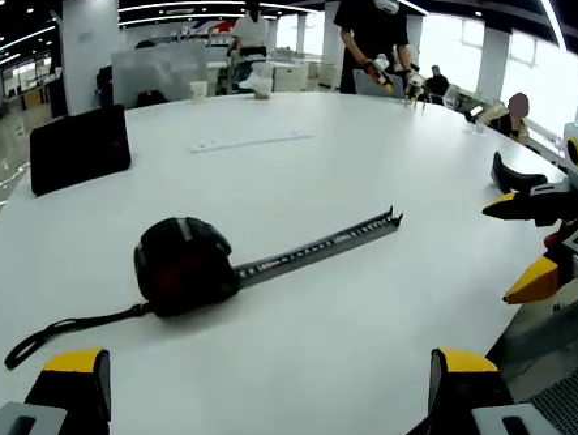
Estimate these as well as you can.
[request] Could you estimate how far the spot at pixel <308, 127> is from the camera? A rough figure will do.
[reply] Around 77 centimeters.
[request] quick q: the spot at pixel <399, 278> farther from cam than the spot at pixel <472, 96>? Write 1 for yes and 0 for no.
[reply] 0
[request] Distance from the spot at pixel <399, 278> to the spot at pixel <384, 269>? A rough figure will do.
[reply] 2 centimeters or so.
[request] Estimate the distance between the camera and the spot at pixel <384, 269>. A rough figure will do.
[reply] 32 centimeters.
[request] Estimate, in the real 3D scene, the distance from the spot at pixel <472, 96> to the spot at pixel <252, 218>. A rough figure will do.
[reply] Approximately 641 centimeters.
[request] Which has the larger depth value, the spot at pixel <252, 218> or the spot at pixel <163, 80>?
[reply] The farther one is the spot at pixel <163, 80>.
